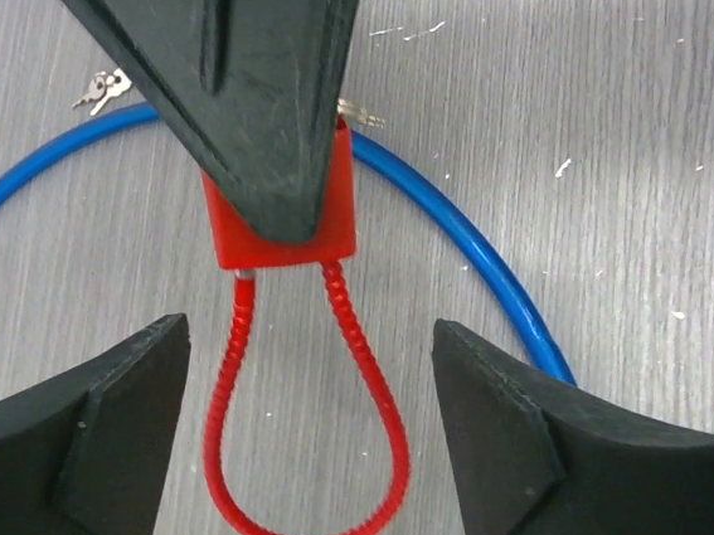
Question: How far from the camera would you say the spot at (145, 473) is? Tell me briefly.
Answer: The estimated depth of the spot at (145, 473) from the camera is 11.1 cm.

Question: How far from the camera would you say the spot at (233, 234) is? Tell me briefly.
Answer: The estimated depth of the spot at (233, 234) from the camera is 11.7 cm.

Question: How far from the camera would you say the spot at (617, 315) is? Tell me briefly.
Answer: The estimated depth of the spot at (617, 315) from the camera is 23.4 cm.

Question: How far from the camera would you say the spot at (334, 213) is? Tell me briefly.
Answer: The estimated depth of the spot at (334, 213) from the camera is 11.8 cm.

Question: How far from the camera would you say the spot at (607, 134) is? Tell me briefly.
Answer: The estimated depth of the spot at (607, 134) from the camera is 24.4 cm.

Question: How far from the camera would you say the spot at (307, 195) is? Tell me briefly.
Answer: The estimated depth of the spot at (307, 195) from the camera is 11.0 cm.

